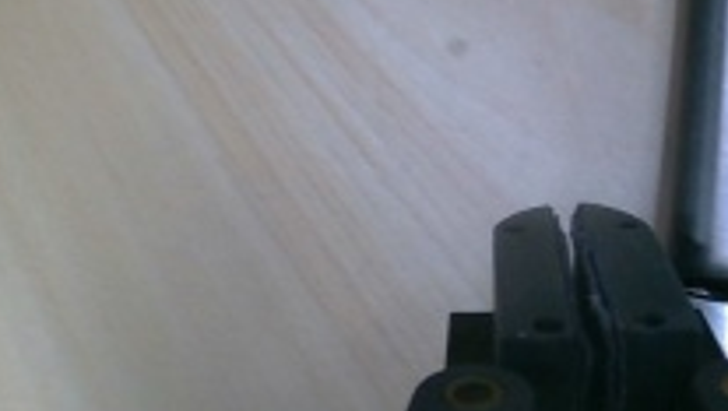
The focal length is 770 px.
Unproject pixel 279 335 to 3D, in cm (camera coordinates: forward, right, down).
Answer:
(12.5, -1.3, 2.1)

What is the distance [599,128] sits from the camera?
4.69 inches

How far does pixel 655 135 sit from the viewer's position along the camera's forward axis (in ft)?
0.381

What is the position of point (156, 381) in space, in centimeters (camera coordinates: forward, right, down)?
(12.9, -3.2, 2.8)

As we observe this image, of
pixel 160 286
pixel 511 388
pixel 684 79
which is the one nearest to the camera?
pixel 511 388

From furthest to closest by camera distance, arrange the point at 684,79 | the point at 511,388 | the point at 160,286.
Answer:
1. the point at 160,286
2. the point at 684,79
3. the point at 511,388

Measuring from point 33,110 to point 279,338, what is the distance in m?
0.067

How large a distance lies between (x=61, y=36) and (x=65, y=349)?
61 millimetres

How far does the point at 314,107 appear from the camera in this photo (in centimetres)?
13.6

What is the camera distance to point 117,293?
13.6cm

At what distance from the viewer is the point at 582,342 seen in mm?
72

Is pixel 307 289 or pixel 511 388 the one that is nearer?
pixel 511 388

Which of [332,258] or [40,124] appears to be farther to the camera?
[40,124]

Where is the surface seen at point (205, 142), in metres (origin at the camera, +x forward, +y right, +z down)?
(0.141, -0.027, -0.011)

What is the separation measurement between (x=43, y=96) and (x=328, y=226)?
0.207 feet

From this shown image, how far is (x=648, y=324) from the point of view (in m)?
0.072

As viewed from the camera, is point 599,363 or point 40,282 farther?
point 40,282

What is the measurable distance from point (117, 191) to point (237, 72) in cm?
2.9

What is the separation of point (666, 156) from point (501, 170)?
0.026m

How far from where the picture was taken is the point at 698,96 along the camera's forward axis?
0.108m

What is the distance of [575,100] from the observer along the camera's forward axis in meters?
0.122

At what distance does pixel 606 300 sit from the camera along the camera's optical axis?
7.6cm
